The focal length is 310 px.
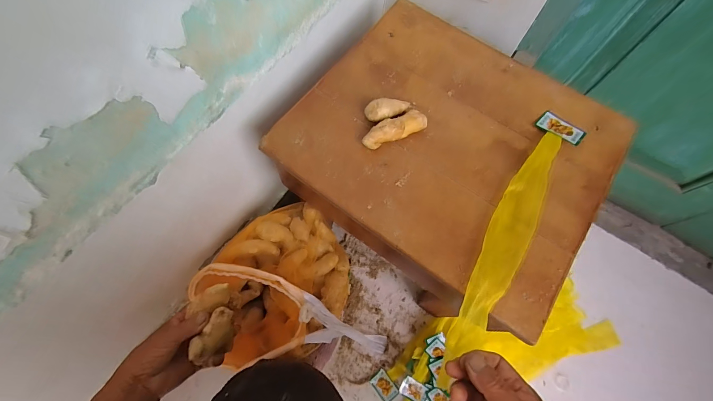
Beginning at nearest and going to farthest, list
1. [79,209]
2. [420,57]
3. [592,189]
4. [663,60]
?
[79,209] → [592,189] → [420,57] → [663,60]

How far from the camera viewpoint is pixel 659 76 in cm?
59.6

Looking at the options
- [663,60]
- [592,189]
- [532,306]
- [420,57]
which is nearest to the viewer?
[532,306]

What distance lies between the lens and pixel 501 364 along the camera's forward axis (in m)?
0.286

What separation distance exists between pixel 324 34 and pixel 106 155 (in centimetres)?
35.1

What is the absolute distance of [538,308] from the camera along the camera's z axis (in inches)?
13.61

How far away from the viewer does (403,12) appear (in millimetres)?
504

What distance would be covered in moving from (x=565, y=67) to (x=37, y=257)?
905 millimetres

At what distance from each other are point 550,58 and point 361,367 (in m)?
0.777

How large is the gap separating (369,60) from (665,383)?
996 millimetres

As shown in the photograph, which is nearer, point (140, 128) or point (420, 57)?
point (140, 128)

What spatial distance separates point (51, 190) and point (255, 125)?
0.830 ft

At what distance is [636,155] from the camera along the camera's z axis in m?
0.762

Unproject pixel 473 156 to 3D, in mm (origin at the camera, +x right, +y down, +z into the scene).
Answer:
(154, -58, 409)

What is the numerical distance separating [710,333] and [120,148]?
1.223 m

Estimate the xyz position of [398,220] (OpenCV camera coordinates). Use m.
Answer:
(0.050, 0.024, 0.371)

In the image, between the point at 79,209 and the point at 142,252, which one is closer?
the point at 79,209

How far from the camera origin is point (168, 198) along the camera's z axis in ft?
1.303

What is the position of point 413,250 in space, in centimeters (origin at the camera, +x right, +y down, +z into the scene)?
(6.5, 5.7, 35.9)

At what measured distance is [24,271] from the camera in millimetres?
297

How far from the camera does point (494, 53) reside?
490 mm

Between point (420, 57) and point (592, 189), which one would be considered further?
point (420, 57)

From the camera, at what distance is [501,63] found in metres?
0.480
